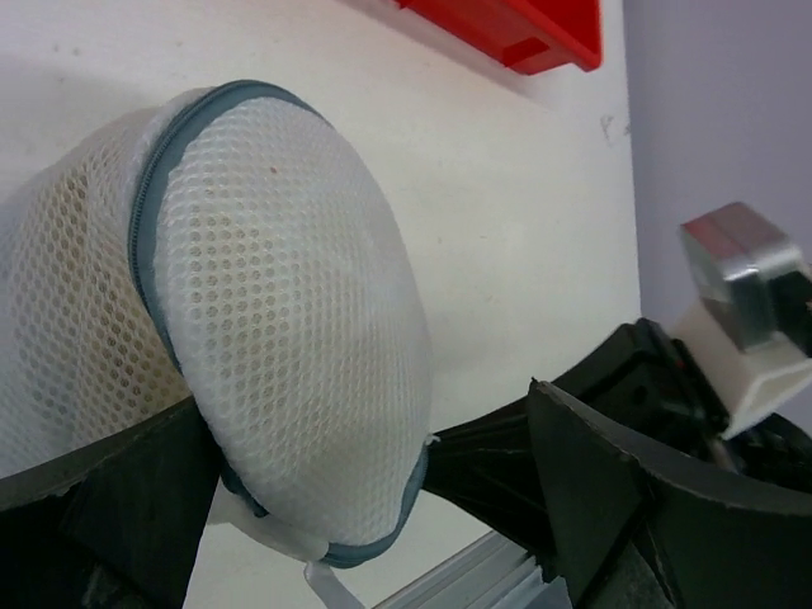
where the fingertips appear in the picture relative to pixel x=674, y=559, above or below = Above.
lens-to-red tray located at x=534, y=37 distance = 43 cm.
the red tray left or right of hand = Right.
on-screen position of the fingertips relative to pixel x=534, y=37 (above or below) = Below.
